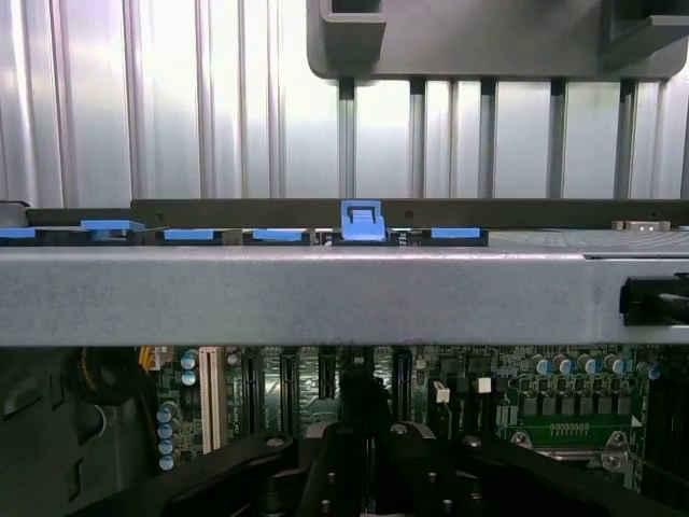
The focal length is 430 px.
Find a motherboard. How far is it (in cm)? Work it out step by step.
Position in the image: (573, 404)
Endpoints: (158, 396), (646, 418)
Span in pixels = sqrt((646 - 158)^2 + (418 - 396)^2) = 488 px
True span ≈ 27.3 cm
Distance = focal length * true span / span in pixels = 430 * 27.3 / 488 = 24.1 cm
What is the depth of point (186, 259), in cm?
7.5
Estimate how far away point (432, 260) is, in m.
0.076
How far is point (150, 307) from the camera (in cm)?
7.6
